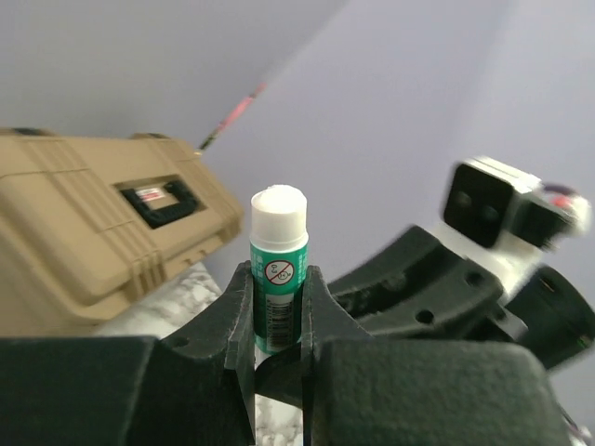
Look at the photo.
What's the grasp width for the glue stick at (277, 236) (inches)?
Best guess: 0.7 in.
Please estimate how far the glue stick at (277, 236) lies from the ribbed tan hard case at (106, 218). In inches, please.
Around 14.5 in, point to point.
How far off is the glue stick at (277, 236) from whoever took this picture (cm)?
Roughly 11.5 cm from the viewpoint.
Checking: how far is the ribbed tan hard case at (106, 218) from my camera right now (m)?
I'd say 0.414 m.
